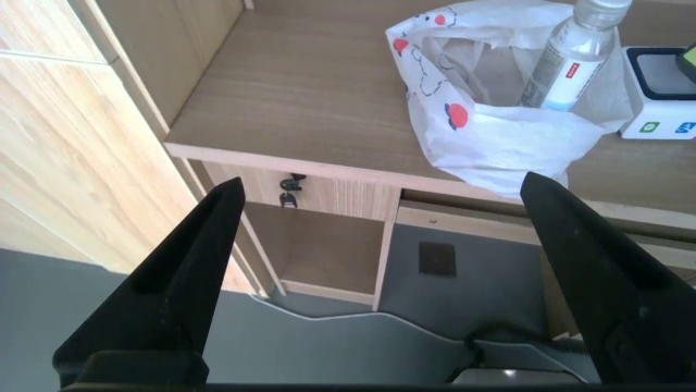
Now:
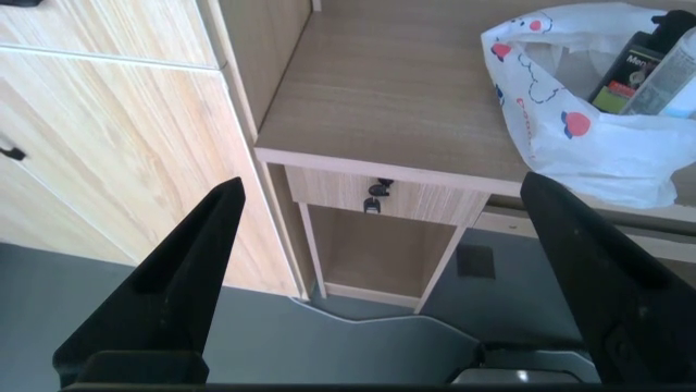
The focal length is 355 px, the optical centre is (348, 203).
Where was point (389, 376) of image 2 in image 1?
[345, 373]
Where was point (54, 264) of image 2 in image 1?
[17, 263]
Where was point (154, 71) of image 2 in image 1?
[48, 66]
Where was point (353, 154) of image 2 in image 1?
[259, 148]
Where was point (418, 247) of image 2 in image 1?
[375, 245]
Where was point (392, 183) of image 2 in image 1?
[304, 178]
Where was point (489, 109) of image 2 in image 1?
[400, 104]
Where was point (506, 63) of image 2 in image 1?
[403, 58]
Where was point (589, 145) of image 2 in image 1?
[472, 136]
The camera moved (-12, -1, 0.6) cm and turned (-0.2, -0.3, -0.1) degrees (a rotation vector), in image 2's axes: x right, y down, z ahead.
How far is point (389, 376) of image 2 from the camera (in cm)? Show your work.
Same point in image 1: (345, 373)
Lens distortion: small
Without the rotation = (345, 373) rotated by (0.2, 0.3, 0.1) degrees = (347, 371)
Parallax in x = 347 - 389 = -42 px
Pixels from centre = 347 - 348 = -1 px
Depth = (focal length * move right - pixels from centre * move ahead) / parallax = (355 * (-12) - (-1) * 0.6) / (-42) = (-4260 - (-0.6)) / (-42) = -4259.4 / (-42) = 101.4 cm
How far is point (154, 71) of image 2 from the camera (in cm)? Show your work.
Same point in image 1: (48, 66)
Lens distortion: small
Without the rotation = (48, 66) rotated by (0.2, 0.3, 0.1) degrees = (51, 65)
Parallax in x = 51 - 154 = -103 px
Pixels from centre = 51 - 348 = -297 px
Depth = (focal length * move right - pixels from centre * move ahead) / parallax = (355 * (-12) - (-297) * 0.6) / (-103) = (-4260 - (-178.2)) / (-103) = -4081.8 / (-103) = 39.6 cm
